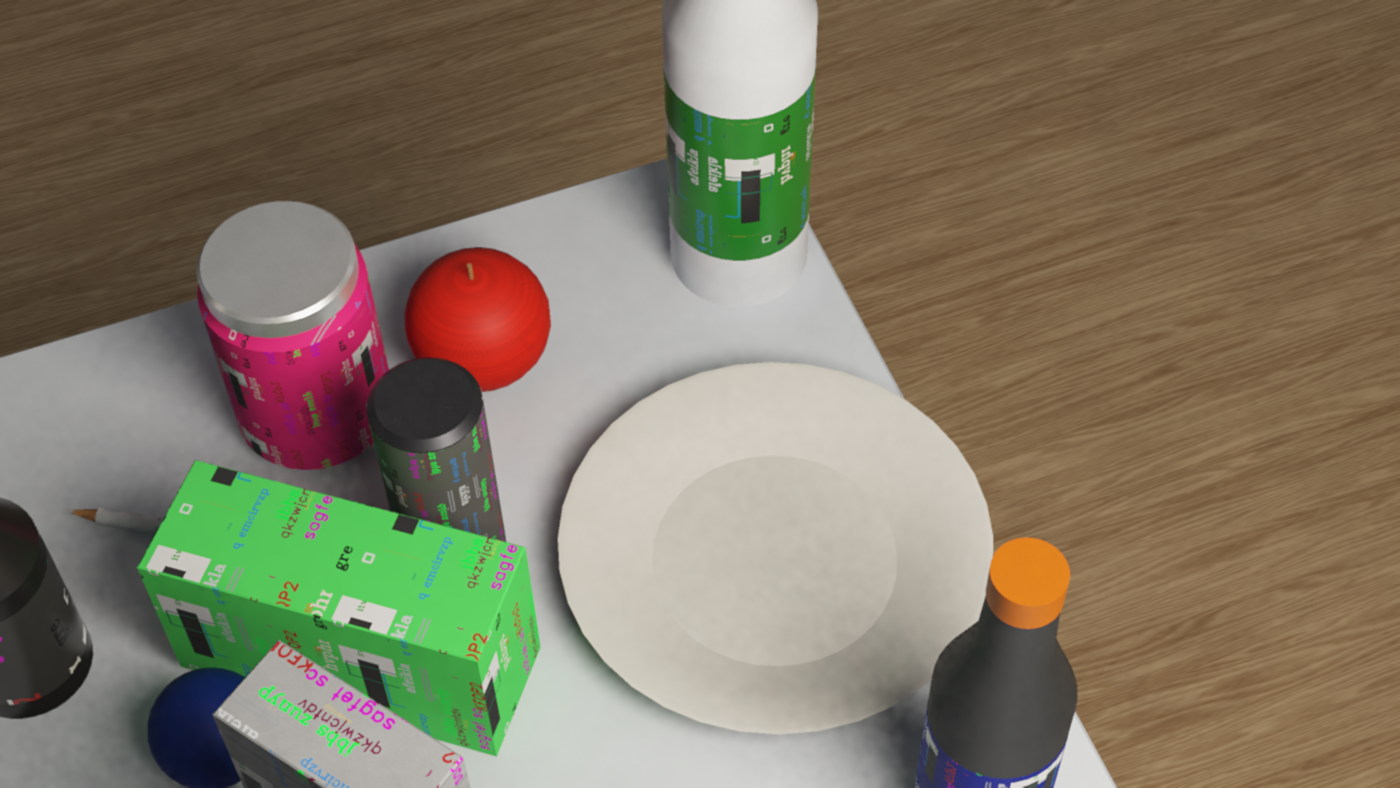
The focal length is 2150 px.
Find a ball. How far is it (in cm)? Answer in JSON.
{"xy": [193, 729], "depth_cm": 97.1}
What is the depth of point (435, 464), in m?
0.97
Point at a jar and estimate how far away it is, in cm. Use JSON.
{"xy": [292, 332], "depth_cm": 102.2}
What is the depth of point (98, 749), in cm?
102.5
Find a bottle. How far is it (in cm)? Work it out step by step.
Position in the image: (1004, 682)
Opposite edges: (938, 657), (1075, 679)
Size in the image = sqrt((1075 - 938)^2 + (679 - 657)^2) = 139 px
Physical size: about 5.6 cm
Depth = focal length * physical size / size in the image = 2150 * 5.6 / 139 = 86.6 cm
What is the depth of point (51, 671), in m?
1.02
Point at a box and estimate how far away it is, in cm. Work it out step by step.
Position in the image: (347, 599)
Opposite edges: (147, 548), (535, 659)
Size in the image = sqrt((535 - 147)^2 + (659 - 548)^2) = 404 px
Physical size: about 18.9 cm
Depth = focal length * physical size / size in the image = 2150 * 18.9 / 404 = 100.6 cm
